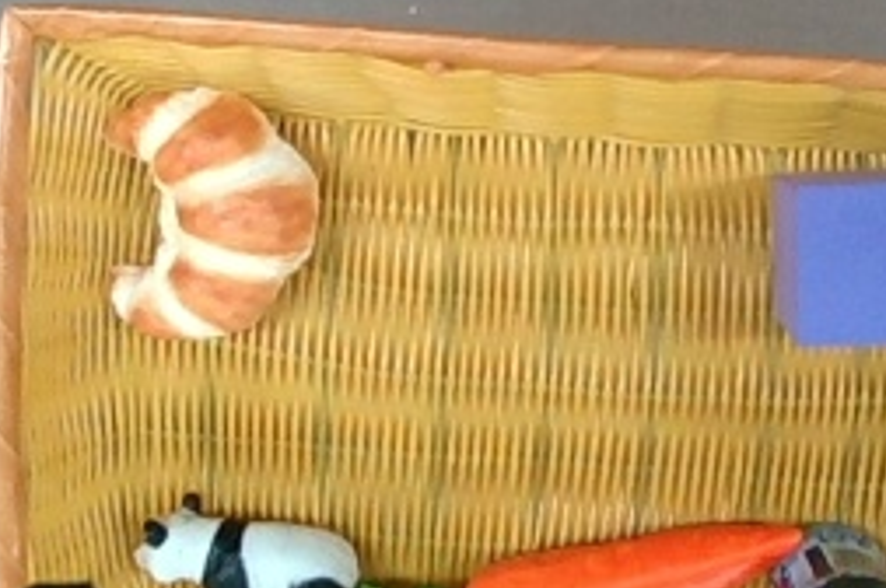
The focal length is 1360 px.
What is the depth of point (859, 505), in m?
0.565
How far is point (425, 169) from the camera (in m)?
0.557
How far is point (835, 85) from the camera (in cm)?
50.1
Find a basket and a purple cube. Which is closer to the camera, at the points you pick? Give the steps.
Basket: at (523, 351), depth ≈ 56.2 cm
Purple cube: at (866, 239), depth ≈ 49.5 cm
Comparison: 49.5 < 56.2
Closer to the camera: purple cube
